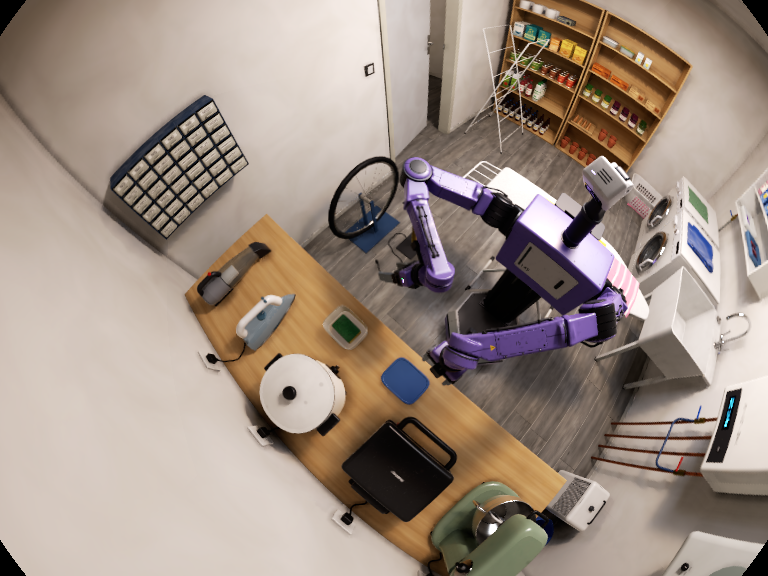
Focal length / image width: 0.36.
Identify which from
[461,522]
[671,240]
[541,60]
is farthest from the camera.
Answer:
[541,60]

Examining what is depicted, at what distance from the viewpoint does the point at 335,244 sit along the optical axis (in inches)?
88.08

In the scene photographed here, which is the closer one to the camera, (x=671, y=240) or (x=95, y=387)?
(x=95, y=387)

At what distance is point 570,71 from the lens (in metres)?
1.914

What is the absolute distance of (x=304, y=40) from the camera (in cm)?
98.9

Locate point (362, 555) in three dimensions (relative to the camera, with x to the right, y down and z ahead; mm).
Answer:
(-63, 783, 539)

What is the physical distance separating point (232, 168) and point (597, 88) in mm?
3557

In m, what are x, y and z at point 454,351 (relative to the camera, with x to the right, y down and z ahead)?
(0.145, 0.130, 0.546)

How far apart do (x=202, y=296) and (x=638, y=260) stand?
3.126m

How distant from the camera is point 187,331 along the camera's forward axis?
912 millimetres

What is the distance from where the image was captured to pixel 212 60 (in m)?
0.756

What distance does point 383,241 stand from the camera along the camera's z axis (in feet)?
7.270

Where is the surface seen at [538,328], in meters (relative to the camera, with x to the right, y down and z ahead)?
(0.317, 0.083, 0.504)

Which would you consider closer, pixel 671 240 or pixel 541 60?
pixel 671 240

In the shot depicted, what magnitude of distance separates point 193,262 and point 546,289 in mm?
1852

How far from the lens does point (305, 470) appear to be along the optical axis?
0.819 meters

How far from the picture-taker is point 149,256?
1.014 m

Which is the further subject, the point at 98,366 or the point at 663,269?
the point at 663,269

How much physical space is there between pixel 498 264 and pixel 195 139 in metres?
2.147

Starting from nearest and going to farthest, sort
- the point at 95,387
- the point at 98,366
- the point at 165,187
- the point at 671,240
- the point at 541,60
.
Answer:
the point at 95,387 < the point at 98,366 < the point at 165,187 < the point at 671,240 < the point at 541,60

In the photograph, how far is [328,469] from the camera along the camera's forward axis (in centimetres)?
83.2

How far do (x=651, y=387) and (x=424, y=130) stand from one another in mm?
3366

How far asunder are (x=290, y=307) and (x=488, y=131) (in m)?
2.990
